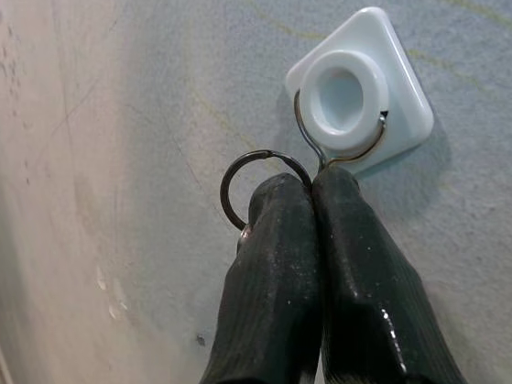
the white square plastic wall hook physical width: 3.4 cm
